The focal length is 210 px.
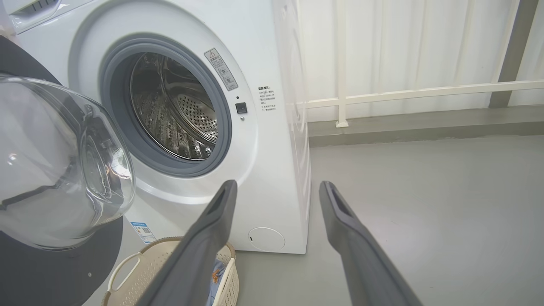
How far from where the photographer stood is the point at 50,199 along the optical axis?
276 mm

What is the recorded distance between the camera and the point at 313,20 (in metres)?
1.116

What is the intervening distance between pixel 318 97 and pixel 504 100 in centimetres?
104.8

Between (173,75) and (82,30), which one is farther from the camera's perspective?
(173,75)

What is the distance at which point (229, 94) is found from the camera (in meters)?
0.427

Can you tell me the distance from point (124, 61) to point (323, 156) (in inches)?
37.18

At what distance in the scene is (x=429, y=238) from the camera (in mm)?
611

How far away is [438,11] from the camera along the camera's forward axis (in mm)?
947

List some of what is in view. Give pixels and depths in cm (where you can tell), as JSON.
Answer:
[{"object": "machine", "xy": [272, 161], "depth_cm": 46.6}, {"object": "white railing", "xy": [425, 91], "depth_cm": 110.8}, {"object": "basket", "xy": [140, 271], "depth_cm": 56.0}, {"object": "glass bowl", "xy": [64, 169]}]

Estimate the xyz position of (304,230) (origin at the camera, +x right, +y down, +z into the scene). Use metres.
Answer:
(0.095, 0.173, 0.600)

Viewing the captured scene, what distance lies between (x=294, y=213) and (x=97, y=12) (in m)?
0.593

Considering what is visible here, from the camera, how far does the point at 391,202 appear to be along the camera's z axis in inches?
30.26

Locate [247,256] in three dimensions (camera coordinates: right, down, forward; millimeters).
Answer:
(-78, 277, 667)

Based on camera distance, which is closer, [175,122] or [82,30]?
[82,30]

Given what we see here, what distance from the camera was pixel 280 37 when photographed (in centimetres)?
35.4

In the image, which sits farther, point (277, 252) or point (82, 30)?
point (277, 252)

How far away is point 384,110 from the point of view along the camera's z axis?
1321mm

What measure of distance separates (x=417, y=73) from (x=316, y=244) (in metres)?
1.058
